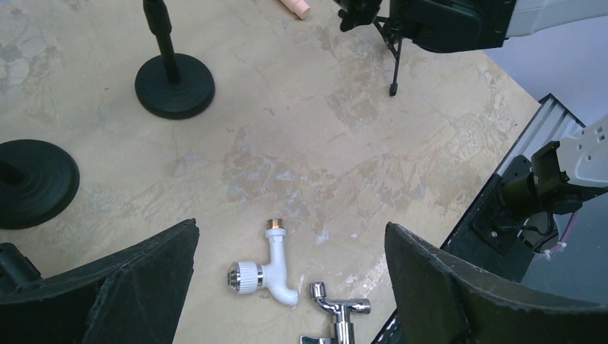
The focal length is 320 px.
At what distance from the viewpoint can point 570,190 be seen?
16.04 inches

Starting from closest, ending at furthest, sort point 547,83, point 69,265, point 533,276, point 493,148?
1. point 69,265
2. point 533,276
3. point 493,148
4. point 547,83

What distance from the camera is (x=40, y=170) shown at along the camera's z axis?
14.77 inches

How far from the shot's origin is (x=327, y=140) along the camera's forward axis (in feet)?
1.655

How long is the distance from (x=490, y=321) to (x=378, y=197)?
431 mm

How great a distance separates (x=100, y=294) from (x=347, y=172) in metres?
0.432

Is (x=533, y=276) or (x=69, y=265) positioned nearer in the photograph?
(x=69, y=265)

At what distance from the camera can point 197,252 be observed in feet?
1.308

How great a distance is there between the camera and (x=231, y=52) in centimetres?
52.5

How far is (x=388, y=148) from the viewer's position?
52.6 centimetres

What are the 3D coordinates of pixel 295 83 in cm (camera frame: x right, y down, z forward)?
(-1.4, -14.8, 53.1)

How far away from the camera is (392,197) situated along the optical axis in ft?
1.618

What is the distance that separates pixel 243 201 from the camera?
43.6cm

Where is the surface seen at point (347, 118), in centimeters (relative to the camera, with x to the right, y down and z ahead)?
(7.2, -8.9, 52.9)

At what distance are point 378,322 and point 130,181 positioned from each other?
1.232ft

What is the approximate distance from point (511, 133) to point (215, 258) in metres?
0.587

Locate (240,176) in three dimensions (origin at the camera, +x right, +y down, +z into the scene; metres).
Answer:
(-0.089, 0.007, 0.449)

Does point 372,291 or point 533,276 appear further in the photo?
point 533,276

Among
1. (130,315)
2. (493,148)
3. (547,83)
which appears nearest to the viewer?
(130,315)

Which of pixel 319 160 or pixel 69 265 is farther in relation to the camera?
pixel 319 160

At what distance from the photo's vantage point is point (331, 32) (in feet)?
1.947

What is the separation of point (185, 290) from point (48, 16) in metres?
0.549

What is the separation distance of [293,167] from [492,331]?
0.415 m
